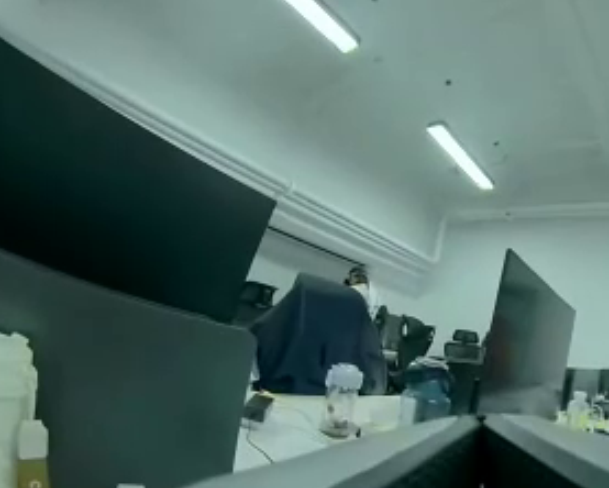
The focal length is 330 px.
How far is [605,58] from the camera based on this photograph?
165.6 cm

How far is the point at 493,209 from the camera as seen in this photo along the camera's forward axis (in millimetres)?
3797

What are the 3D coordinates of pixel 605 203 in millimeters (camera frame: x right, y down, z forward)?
(3068, -466, 2476)

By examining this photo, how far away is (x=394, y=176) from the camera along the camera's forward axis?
447.6 cm

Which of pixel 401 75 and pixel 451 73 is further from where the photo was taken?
pixel 401 75

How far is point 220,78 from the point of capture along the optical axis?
3.326 metres

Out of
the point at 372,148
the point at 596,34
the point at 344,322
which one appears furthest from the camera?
the point at 372,148

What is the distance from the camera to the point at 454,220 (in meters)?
4.358

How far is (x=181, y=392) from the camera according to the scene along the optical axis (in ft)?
1.259

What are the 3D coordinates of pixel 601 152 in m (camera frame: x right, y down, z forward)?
(3.026, -1.054, 2.479)

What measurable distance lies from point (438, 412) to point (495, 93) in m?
3.179

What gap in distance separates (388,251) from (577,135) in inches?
103.41

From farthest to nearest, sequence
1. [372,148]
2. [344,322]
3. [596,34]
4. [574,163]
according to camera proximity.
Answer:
[372,148], [574,163], [596,34], [344,322]

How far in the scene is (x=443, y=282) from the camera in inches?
161.40

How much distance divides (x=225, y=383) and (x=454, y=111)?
3.506 metres

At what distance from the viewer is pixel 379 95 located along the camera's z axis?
3.378 meters

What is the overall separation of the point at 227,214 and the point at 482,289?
3.772 meters

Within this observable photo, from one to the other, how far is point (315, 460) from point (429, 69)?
3.376m

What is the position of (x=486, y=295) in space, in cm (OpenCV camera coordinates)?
(210.1, 64.5, 350.9)

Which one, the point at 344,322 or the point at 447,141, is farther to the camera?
the point at 447,141

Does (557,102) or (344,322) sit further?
(557,102)

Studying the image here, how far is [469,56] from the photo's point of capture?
242.3 centimetres

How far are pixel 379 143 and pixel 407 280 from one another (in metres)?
1.868
